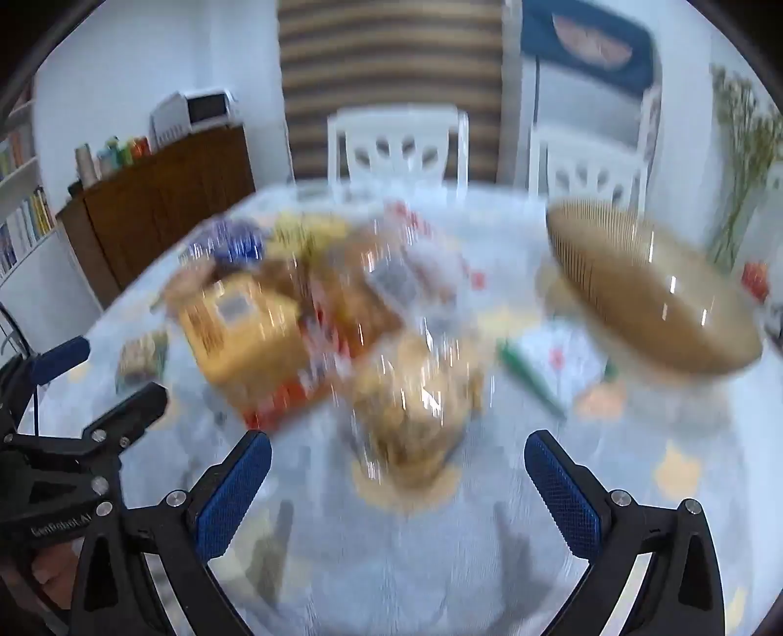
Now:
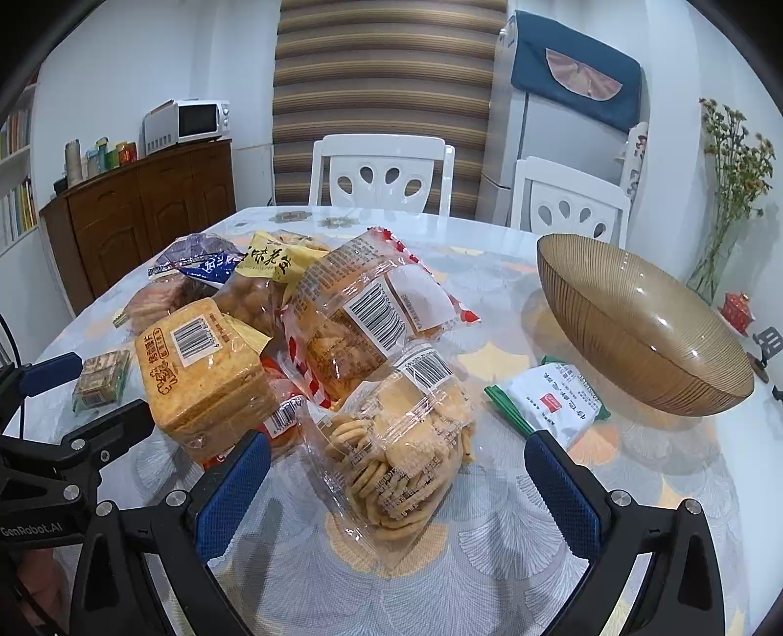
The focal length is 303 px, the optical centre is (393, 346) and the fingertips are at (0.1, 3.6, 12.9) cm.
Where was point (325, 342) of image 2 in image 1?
[349, 308]
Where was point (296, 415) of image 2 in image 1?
[325, 371]
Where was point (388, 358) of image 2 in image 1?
[404, 318]
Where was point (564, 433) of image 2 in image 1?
[570, 389]
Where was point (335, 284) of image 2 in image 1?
[355, 257]
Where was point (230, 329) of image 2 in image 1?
[263, 296]
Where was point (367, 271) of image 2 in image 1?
[384, 245]
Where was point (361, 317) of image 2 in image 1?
[380, 286]
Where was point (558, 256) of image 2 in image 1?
[568, 225]
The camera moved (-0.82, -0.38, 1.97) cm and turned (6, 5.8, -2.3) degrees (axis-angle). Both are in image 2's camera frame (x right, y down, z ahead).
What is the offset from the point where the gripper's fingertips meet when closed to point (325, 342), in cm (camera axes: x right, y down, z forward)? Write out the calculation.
In image 1: (349, 308)
Lens distortion: small
Without the rotation = (349, 308) rotated by (-6, -5.8, 2.3) degrees = (319, 337)
Shift in x = 319 - 325 = -6 px, too small to triangulate
Depth ~ 16.2 cm
Right of the camera = (x - centre x) * depth / focal length = (325 - 393) * 16.2 / 303 = -3.6 cm
Down from the camera = (y - centre y) * depth / focal length = (342 - 346) * 16.2 / 303 = -0.2 cm
From the fingertips = (right, down, depth) - fingertips = (-3.6, -0.2, 16.2) - (0.1, 3.6, 12.9) = (-3.7, -3.8, 3.3) cm
Between the fingers? no
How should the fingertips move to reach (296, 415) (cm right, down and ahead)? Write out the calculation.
In image 1: (325, 371)
Lens distortion: too large to triangulate
Depth ~ 14.1 cm
Right of the camera ~ -4.8 cm
Down from the camera ~ 3.4 cm
From the fingertips = (right, down, depth) - fingertips = (-4.8, 3.4, 14.1) - (0.1, 3.6, 12.9) = (-4.9, -0.2, 1.2) cm
Between the fingers? maybe
